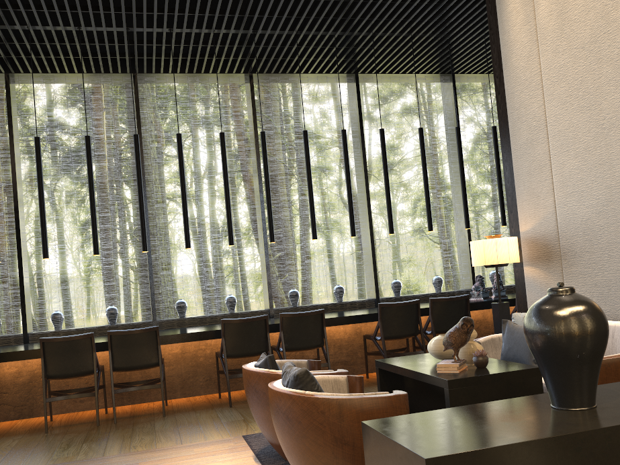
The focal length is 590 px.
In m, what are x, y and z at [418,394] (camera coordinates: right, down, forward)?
(0.76, 1.14, 4.15)

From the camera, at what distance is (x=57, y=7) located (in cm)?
575

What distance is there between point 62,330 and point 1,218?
1.52 meters

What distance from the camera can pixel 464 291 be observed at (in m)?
8.60

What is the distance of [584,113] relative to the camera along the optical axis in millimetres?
4270

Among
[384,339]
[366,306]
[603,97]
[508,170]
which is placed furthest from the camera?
[366,306]

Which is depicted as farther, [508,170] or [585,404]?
[508,170]

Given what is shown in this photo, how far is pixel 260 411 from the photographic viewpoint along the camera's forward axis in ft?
11.8

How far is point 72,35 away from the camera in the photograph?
689 cm

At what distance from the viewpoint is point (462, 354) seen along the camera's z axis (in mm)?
3506

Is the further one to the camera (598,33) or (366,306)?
(366,306)

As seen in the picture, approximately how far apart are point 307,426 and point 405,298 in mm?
5804

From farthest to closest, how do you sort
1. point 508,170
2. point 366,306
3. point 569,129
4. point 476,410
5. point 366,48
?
point 366,306 → point 366,48 → point 508,170 → point 569,129 → point 476,410

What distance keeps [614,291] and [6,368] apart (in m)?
5.44

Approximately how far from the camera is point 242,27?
659 cm

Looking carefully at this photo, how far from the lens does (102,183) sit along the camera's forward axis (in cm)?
1983

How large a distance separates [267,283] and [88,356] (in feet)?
9.58

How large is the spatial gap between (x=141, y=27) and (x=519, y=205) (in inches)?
171

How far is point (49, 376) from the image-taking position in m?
5.22

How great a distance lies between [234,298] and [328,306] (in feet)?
4.23

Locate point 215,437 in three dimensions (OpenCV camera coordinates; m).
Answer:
(-0.72, 1.55, 4.42)

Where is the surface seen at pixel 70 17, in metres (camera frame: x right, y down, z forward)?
(-2.39, -2.13, 5.97)
